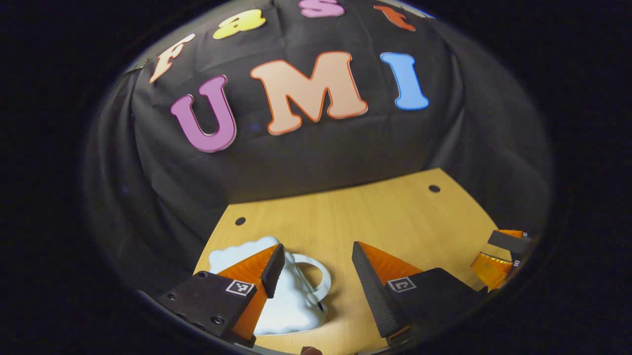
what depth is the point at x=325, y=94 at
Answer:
43.0 centimeters
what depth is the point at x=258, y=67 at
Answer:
35.1 centimeters
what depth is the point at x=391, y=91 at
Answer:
42.9 centimeters
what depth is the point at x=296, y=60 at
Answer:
35.0 centimeters
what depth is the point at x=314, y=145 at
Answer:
55.8 centimeters
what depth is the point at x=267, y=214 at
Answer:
66.8 centimeters
